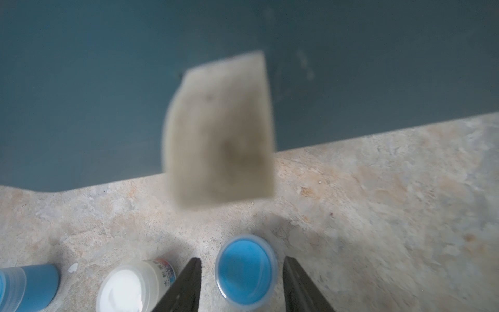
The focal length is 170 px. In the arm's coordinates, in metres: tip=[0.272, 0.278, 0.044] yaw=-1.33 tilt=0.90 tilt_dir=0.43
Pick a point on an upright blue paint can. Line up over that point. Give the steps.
Upright blue paint can: at (246, 273)
Going straight down, the gripper lands at: (244, 262)
Error right in the image: about 0.002 m
Error up in the image: about -0.005 m
Image right, in the arm's axes = (cos(yaw), sin(yaw)) = (cos(-1.33), sin(-1.33)) = (0.238, -0.971)
Image up, in the arm's axes = (-sin(yaw), cos(yaw)) = (0.971, 0.238)
Move = error right * image right + error up * image up = 0.002 * (0.238, -0.971) + (-0.005) * (0.971, 0.238) = (-0.004, -0.003) m
New position = tip + move = (0.272, 0.278) + (-0.004, -0.003) = (0.268, 0.275) m
Length of the move = sqrt((-0.004)^2 + (-0.003)^2) = 0.005 m
Lined up already (within 0.02 m)? 0.005 < 0.02, so yes
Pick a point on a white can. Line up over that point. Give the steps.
White can: at (127, 289)
Going straight down, the gripper lands at: (244, 262)
Error right in the image: about -0.069 m
Error up in the image: about -0.015 m
Image right, in the arm's axes = (cos(yaw), sin(yaw)) = (cos(-1.33), sin(-1.33)) = (0.238, -0.971)
Image up, in the arm's axes = (-sin(yaw), cos(yaw)) = (0.971, 0.238)
Move = error right * image right + error up * image up = -0.069 * (0.238, -0.971) + (-0.015) * (0.971, 0.238) = (-0.031, 0.063) m
New position = tip + move = (0.272, 0.278) + (-0.031, 0.063) = (0.241, 0.341) m
Length of the move = sqrt((-0.031)^2 + 0.063^2) = 0.070 m
Lined up already (within 0.02 m)? 0.070 >= 0.02, so no
